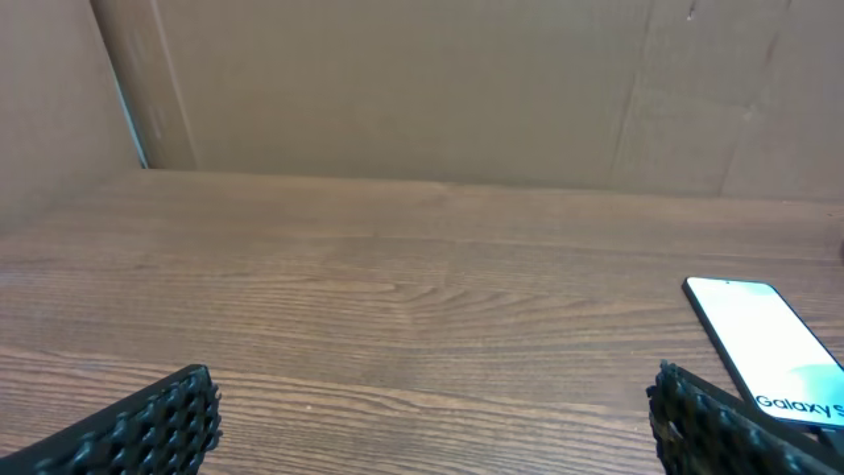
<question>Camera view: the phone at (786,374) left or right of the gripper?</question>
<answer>right</answer>
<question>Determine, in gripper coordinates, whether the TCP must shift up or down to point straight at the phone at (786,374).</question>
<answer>down</answer>
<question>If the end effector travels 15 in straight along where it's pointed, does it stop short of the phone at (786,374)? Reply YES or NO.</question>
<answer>NO</answer>
